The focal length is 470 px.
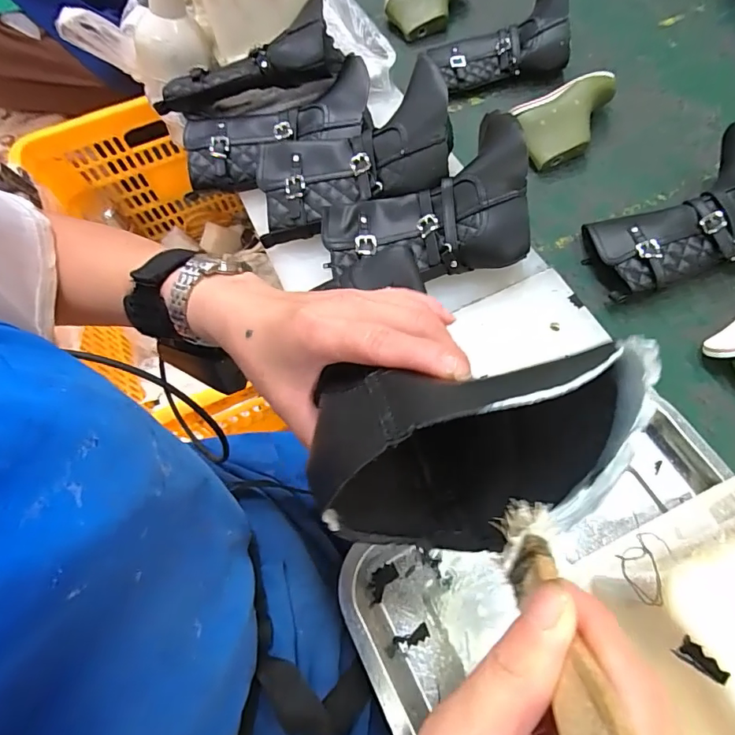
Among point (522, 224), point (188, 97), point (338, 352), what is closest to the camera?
point (338, 352)

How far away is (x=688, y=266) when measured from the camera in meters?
0.46

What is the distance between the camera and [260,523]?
36.2 centimetres

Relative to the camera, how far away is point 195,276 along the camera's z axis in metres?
0.28

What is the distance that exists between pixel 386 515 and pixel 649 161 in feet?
1.95

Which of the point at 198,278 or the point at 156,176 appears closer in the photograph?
the point at 198,278

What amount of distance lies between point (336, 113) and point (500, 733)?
0.54m

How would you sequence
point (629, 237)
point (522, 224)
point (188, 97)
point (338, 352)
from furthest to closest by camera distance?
point (188, 97)
point (629, 237)
point (522, 224)
point (338, 352)

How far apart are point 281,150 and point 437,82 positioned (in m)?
0.17

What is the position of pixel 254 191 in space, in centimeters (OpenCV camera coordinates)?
(-12.5, -20.1, 52.2)

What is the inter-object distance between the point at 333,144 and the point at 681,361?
0.41 meters

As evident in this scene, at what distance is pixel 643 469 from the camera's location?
0.36m

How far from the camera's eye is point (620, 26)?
2.234ft

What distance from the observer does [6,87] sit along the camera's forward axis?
83.0cm

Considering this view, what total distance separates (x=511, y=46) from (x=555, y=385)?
66.8 cm

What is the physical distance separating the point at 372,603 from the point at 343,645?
0.04 metres

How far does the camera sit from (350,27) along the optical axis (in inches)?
25.05

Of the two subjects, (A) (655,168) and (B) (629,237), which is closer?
(B) (629,237)

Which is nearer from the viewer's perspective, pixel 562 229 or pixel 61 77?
pixel 562 229

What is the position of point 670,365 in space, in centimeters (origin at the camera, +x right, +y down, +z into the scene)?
(29.9, -0.4, 44.0)

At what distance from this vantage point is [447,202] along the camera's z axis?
43.5 centimetres

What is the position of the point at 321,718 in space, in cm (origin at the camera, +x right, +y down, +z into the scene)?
(-2.6, 20.4, 28.9)

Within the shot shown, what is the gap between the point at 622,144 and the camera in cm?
58.3
